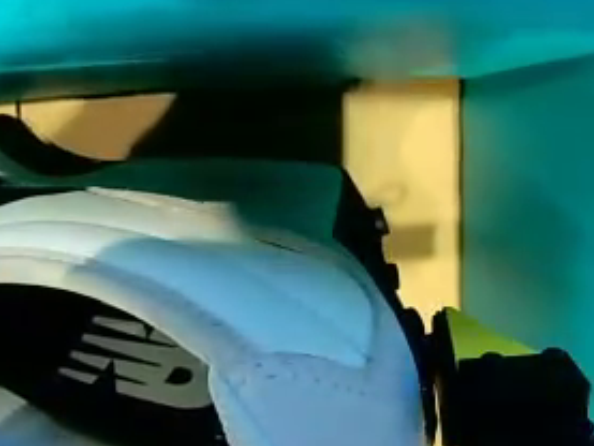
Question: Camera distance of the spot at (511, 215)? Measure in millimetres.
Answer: The camera is 147 millimetres from the spot at (511, 215).

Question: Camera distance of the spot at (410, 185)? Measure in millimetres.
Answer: The camera is 195 millimetres from the spot at (410, 185).

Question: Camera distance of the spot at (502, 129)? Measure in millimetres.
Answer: The camera is 147 millimetres from the spot at (502, 129).

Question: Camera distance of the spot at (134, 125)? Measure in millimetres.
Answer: The camera is 188 millimetres from the spot at (134, 125).

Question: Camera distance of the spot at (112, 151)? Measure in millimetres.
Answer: The camera is 191 millimetres from the spot at (112, 151).

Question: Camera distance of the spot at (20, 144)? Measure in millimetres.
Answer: The camera is 190 millimetres from the spot at (20, 144).

